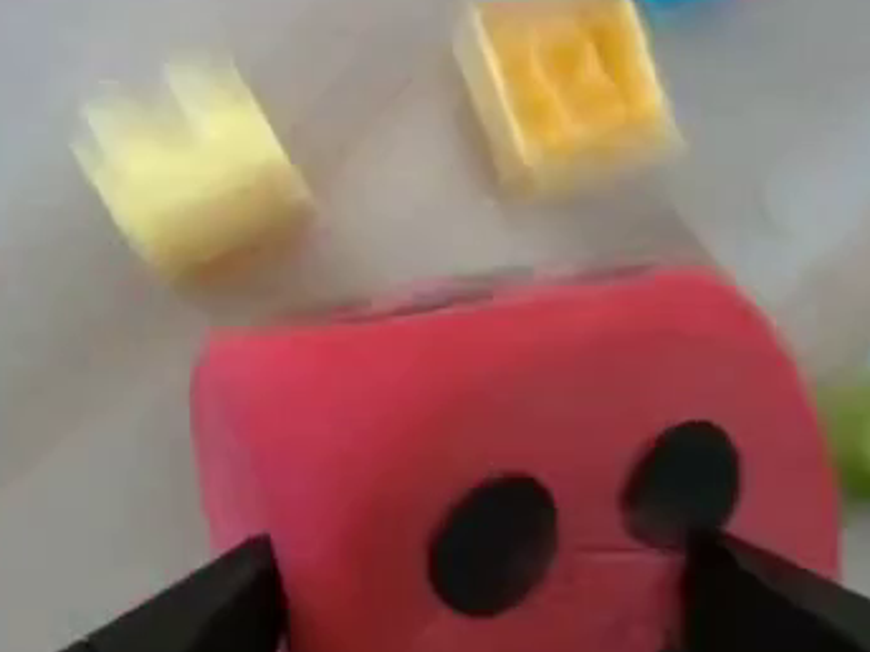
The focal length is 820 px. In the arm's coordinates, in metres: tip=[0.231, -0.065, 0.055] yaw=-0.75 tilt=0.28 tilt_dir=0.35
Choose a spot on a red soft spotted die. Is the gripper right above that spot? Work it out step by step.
Red soft spotted die: pixel (471, 451)
Going straight down, the gripper lands at: (494, 567)
Gap right in the image ≈ -0.006 m
Gap up in the image ≈ 0.018 m
Image right, in the arm's axes = (cos(yaw), sin(yaw)) = (cos(-0.75), sin(-0.75)) = (0.732, -0.682)
Image up, in the arm's axes = (-sin(yaw), cos(yaw)) = (0.682, 0.732)
Move = gap right × image right + gap up × image up = -0.006 × (0.732, -0.682) + 0.018 × (0.682, 0.732) = (0.008, 0.017) m
Goal = tip + move = (0.231, -0.065) + (0.008, 0.017) = (0.239, -0.048) m
Distance to move = √(0.008² + 0.017²) = 0.019 m
Lined up (within 0.02 m)? 0.019 < 0.02, so yes
